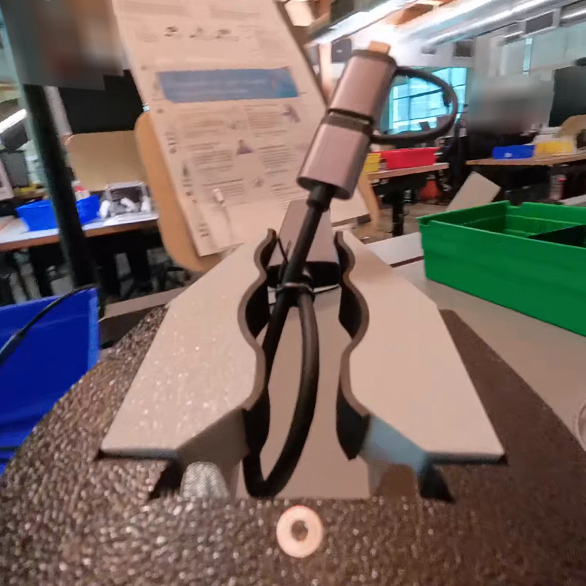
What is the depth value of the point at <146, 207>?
1862 millimeters.
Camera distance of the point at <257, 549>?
50 millimeters.
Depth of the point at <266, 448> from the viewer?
309 millimeters.
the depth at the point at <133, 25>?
511 millimeters.
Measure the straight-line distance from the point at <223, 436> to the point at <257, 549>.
22 millimeters.
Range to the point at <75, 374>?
408 millimeters.
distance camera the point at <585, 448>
271 millimeters.
